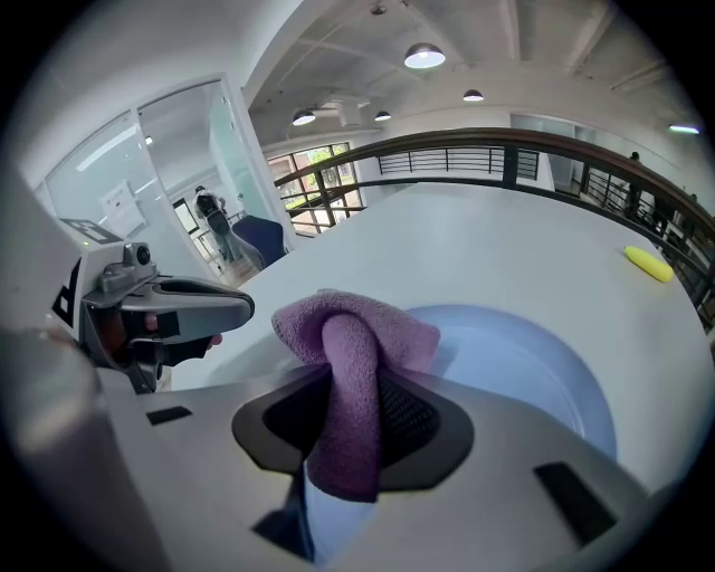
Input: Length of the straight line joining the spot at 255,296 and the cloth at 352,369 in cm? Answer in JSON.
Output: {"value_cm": 26.6}
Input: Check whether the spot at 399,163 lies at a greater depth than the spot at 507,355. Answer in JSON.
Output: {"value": true}
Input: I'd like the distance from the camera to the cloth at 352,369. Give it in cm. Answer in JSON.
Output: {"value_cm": 8.9}
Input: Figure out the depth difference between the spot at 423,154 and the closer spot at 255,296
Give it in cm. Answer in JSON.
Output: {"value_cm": 509.3}
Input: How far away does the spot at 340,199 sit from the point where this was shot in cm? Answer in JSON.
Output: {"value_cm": 652.7}
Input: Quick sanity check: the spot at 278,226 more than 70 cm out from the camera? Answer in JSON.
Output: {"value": true}
